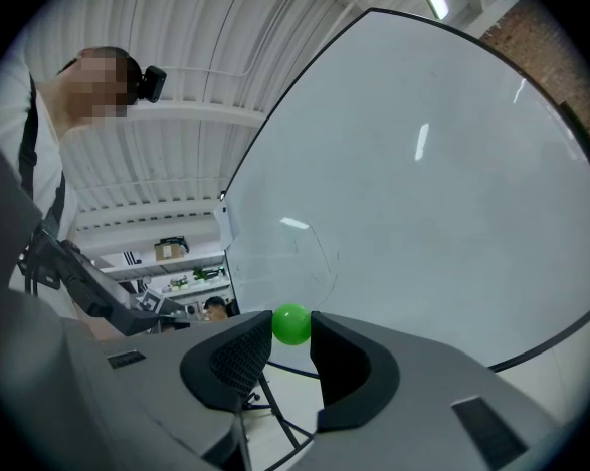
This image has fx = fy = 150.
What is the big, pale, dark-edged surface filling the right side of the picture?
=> A whiteboard
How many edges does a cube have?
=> A cube has twelve edges.
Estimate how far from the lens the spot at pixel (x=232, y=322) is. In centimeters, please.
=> 8.2 cm
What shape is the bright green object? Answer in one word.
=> Sphere
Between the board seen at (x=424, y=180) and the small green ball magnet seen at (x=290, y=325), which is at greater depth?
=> The board
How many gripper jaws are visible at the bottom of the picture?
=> There are two gripper jaws.
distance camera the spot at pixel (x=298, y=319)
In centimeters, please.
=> 10.1 cm
